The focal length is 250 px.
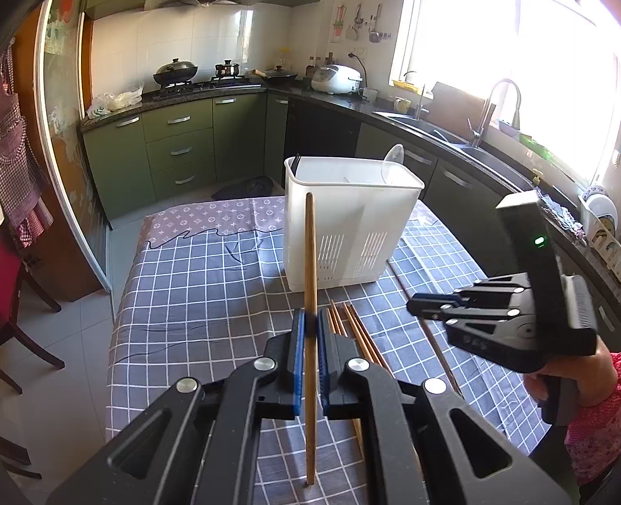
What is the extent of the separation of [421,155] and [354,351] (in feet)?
3.033

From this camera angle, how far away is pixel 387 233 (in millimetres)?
274

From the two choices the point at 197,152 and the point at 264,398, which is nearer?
the point at 264,398

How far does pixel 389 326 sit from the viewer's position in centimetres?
29.2

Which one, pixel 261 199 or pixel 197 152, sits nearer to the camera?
pixel 261 199

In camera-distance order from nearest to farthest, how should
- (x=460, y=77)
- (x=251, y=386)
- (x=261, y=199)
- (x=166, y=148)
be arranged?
(x=251, y=386) < (x=261, y=199) < (x=460, y=77) < (x=166, y=148)

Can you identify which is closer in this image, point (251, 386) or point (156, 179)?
point (251, 386)

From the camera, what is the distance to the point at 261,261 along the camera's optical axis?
34.9 centimetres

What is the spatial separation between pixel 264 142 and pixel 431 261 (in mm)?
1684

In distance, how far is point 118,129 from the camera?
988mm

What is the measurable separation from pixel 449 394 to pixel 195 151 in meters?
1.768

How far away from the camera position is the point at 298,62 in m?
1.636

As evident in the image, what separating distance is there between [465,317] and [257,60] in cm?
236.1

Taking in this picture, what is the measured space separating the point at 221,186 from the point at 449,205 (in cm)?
158.4

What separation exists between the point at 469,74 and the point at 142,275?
168.6cm

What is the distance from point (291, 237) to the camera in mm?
253

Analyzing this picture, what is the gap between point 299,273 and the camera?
0.288 meters

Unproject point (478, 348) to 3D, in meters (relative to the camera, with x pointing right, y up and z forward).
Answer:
(0.108, -0.061, 0.122)

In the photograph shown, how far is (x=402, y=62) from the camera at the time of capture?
119.0cm

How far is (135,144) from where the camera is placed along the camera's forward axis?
1.130 metres

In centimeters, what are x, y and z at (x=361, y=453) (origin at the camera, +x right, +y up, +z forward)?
(5.0, -19.3, 17.5)

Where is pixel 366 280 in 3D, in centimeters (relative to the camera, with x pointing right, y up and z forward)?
(7.8, -3.8, 33.5)

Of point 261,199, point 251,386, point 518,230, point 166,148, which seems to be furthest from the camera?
point 166,148
